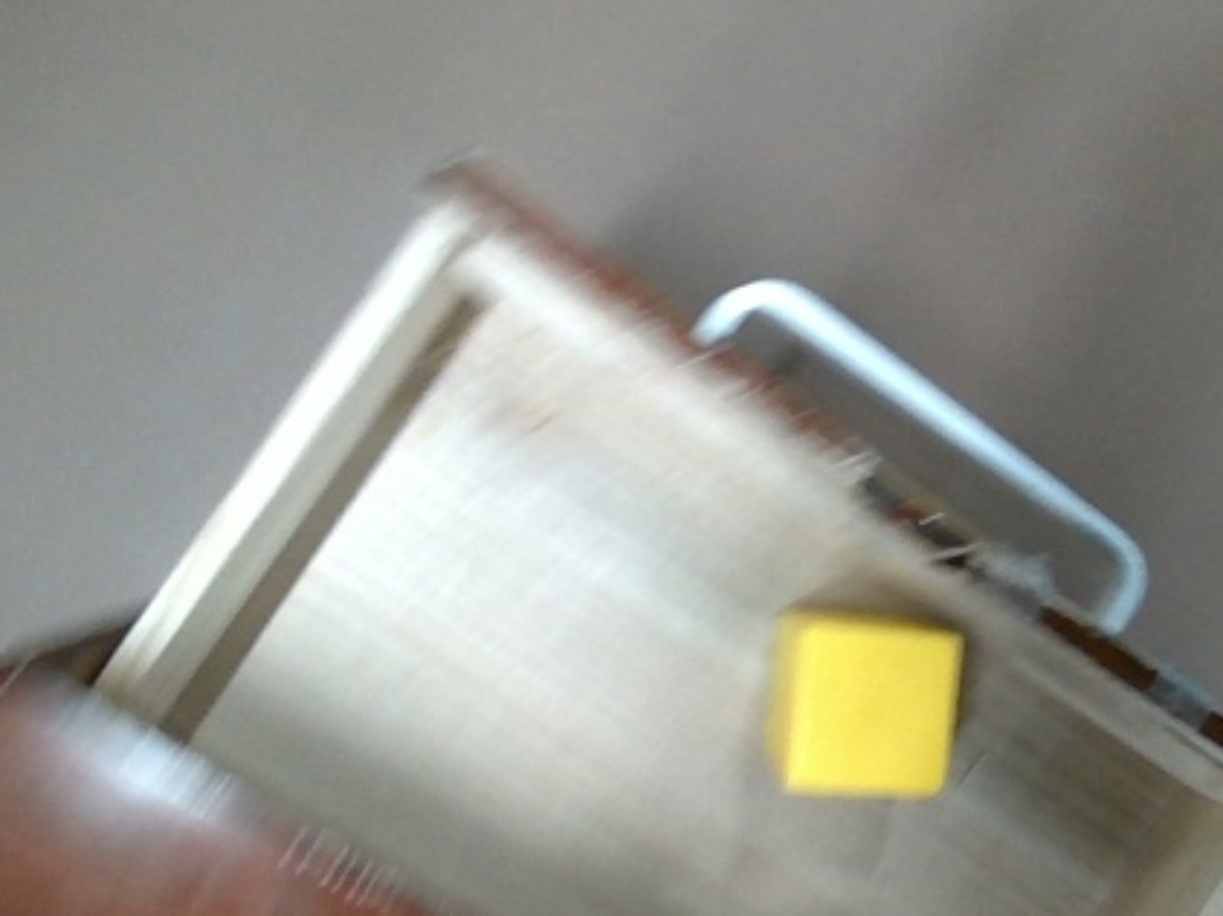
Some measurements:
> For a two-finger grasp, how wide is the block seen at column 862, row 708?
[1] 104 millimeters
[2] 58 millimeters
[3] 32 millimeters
2
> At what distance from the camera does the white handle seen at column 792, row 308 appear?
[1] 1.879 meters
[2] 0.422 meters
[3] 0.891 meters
2
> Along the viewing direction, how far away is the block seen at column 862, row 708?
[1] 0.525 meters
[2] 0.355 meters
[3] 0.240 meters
2
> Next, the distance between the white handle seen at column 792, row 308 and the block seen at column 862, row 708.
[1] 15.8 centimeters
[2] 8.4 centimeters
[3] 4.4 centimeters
1
